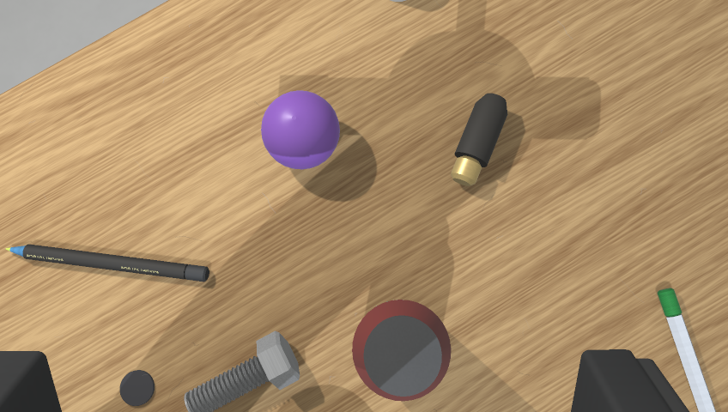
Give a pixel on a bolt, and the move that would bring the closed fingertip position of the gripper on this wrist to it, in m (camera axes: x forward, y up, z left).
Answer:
[247,375], offset (0.183, -0.051, 0.051)

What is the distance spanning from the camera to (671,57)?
13.21 inches

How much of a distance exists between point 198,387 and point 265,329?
0.151 feet

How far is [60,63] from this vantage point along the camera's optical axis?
354 millimetres

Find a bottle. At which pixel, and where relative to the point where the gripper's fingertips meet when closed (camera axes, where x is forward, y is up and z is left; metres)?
(401, 350), offset (0.103, -0.017, -0.024)

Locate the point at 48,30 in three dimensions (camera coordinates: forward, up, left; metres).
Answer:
(1.303, 0.402, 0.723)

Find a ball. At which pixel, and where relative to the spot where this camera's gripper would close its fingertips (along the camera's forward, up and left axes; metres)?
(300, 130), offset (0.180, 0.078, 0.023)

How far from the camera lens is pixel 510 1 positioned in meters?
0.347

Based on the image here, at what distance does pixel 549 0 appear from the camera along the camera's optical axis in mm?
346

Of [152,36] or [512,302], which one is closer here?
[512,302]

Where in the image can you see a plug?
(479, 138)

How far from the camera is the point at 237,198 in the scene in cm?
33.4

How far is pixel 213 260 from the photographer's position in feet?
1.077

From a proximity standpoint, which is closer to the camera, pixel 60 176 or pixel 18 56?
pixel 60 176

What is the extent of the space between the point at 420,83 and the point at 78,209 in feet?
0.710

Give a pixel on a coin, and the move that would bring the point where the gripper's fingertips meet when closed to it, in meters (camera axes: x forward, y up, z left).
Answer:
(136, 388), offset (0.201, -0.063, 0.116)

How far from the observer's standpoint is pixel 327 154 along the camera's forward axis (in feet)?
1.016

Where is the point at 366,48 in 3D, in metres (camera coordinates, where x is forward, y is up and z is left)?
(0.346, 0.096, -0.001)

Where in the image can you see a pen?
(112,262)

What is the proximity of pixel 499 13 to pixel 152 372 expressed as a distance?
0.292 meters

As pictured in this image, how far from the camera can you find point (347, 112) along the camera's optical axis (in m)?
0.340

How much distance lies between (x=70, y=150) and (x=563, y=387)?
316 mm

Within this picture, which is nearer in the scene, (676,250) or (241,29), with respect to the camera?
(676,250)
